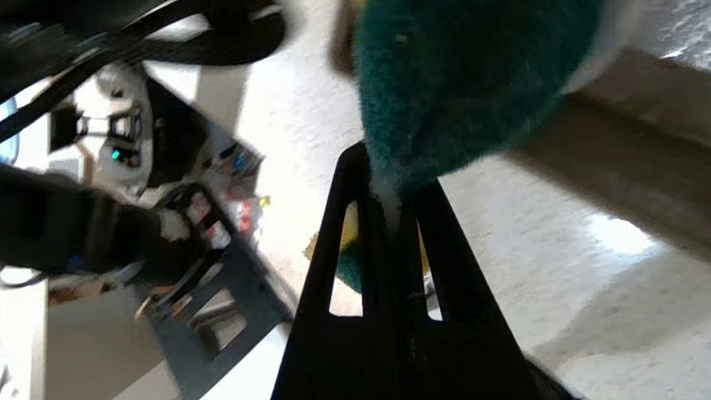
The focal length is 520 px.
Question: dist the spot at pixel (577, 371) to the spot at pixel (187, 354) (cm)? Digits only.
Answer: 40.3

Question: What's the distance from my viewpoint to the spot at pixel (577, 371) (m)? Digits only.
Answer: 0.292

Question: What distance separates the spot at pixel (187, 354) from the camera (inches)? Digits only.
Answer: 21.7

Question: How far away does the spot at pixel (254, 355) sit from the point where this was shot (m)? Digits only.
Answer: 0.510

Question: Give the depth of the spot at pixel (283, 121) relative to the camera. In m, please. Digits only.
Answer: 0.456

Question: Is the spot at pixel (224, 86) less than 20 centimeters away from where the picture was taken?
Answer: nope

